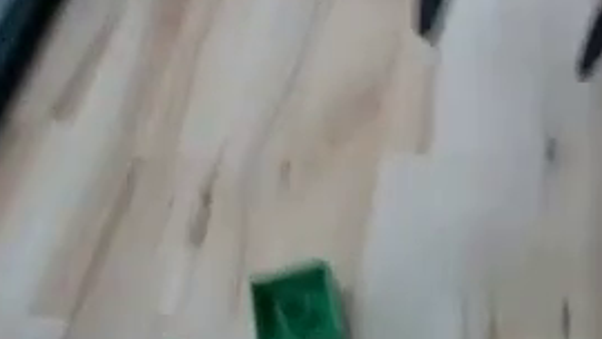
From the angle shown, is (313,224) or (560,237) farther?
(313,224)

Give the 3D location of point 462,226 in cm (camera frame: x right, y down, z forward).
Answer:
(6.7, 2.4, 29.7)

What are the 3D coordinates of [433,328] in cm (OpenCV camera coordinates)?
(5.1, 6.2, 27.3)

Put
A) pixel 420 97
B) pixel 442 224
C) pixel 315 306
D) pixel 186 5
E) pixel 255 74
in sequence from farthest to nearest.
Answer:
pixel 186 5 → pixel 255 74 → pixel 420 97 → pixel 442 224 → pixel 315 306

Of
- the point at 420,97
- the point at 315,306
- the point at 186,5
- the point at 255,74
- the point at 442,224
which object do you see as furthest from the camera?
the point at 186,5

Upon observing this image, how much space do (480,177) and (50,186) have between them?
0.725 ft

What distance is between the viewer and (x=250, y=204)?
33.7 cm

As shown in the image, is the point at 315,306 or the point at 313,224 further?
the point at 313,224

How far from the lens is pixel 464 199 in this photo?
0.304m

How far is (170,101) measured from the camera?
0.394 metres

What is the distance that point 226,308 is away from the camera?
305 millimetres

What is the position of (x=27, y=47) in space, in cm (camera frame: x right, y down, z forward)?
(-16.6, -7.3, 45.3)

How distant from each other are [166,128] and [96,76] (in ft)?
0.229

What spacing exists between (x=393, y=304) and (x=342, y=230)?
44 millimetres

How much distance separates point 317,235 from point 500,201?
0.258ft

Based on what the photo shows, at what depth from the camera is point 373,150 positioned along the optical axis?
0.335 meters

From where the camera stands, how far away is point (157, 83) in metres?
0.406

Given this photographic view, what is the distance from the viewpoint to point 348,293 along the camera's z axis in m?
0.293

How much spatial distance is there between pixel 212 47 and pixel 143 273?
14.2 centimetres

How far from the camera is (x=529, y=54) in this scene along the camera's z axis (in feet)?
1.123

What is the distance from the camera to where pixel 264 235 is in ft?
1.062

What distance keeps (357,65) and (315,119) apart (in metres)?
0.038

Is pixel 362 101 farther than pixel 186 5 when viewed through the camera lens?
No
